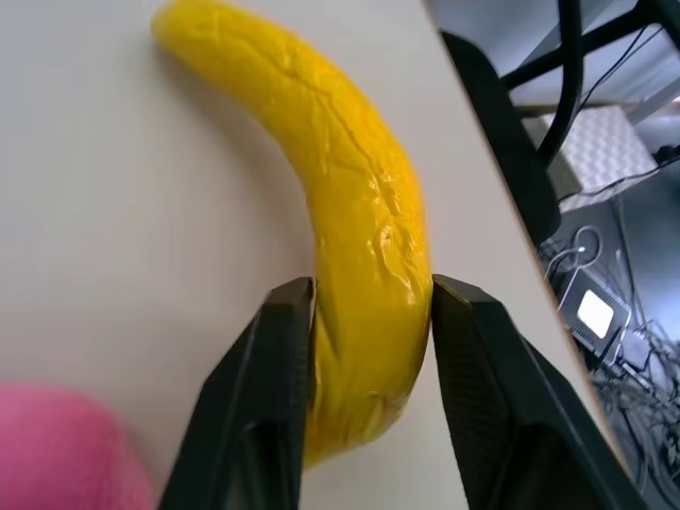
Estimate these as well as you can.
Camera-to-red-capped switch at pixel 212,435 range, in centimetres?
I can't answer that: there isn't a red-capped switch in the photo.
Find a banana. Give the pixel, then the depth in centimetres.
350,230, 8.9 cm
